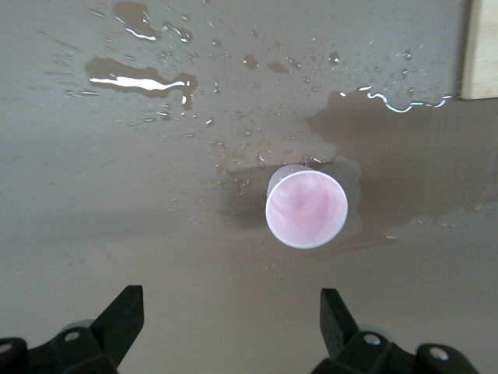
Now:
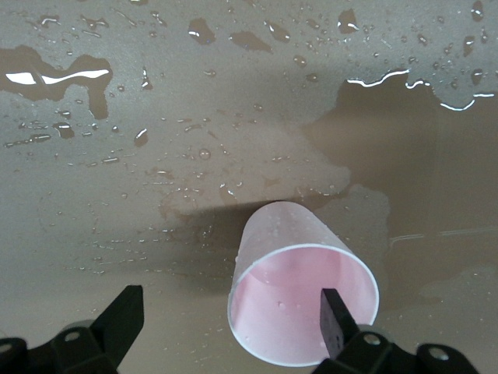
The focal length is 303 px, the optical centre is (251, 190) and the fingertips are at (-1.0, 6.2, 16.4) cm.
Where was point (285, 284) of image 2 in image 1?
[295, 216]
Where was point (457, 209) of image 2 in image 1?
[405, 176]
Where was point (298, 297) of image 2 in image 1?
[303, 221]
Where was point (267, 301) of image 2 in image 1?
[283, 222]
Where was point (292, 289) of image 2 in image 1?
[299, 218]
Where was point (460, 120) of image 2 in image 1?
[403, 118]
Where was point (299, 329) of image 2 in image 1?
[303, 233]
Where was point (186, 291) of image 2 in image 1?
[228, 225]
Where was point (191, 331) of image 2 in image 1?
[229, 256]
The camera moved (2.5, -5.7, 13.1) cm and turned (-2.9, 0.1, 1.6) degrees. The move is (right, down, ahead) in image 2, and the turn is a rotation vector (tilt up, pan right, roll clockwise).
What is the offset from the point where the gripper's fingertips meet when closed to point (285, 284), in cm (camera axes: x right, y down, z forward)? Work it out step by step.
In image 1: (295, 216)
Lens distortion: small
Without the rotation = (295, 216) rotated by (2.9, -0.1, -1.6) degrees = (295, 199)
Parallax in y = 199 - 284 = -85 px
Pixels from centre = 199 - 190 = 9 px
Depth = (focal length · move down - pixels from centre · move ahead) / parallax = (303 · (-5.7) - 9 · 13.1) / (-85) = (-1727.1 - 117.9) / (-85) = -1845 / (-85) = 21.7 cm
Right of the camera = (x - centre x) · depth / focal length = (285 - 251) · 21.7 / 303 = 2.4 cm
Down from the camera = (y - centre y) · depth / focal length = (284 - 190) · 21.7 / 303 = 6.7 cm
From the fingertips = (right, down, depth) - fingertips = (2.4, 6.7, 21.7) - (-1.0, 6.2, 16.4) = (3.4, 0.5, 5.3) cm
Between the fingers? no
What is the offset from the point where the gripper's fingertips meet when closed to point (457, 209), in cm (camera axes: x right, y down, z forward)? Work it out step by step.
In image 1: (405, 176)
Lens distortion: small
Without the rotation = (405, 176) rotated by (2.9, -0.1, -1.6) degrees = (404, 156)
Parallax in x = 404 - 457 = -53 px
Pixels from centre = 404 - 251 = 153 px
Depth = (focal length · move right - pixels from centre · move ahead) / parallax = (303 · 2.5 - 153 · 13.1) / (-53) = (757.5 - 2004.3) / (-53) = -1246.8 / (-53) = 23.5 cm
Right of the camera ≈ 16.2 cm
Down from the camera ≈ 1.5 cm
From the fingertips = (right, down, depth) - fingertips = (16.2, 1.5, 23.5) - (-1.0, 6.2, 16.4) = (17.2, -4.7, 7.1) cm
Between the fingers? no
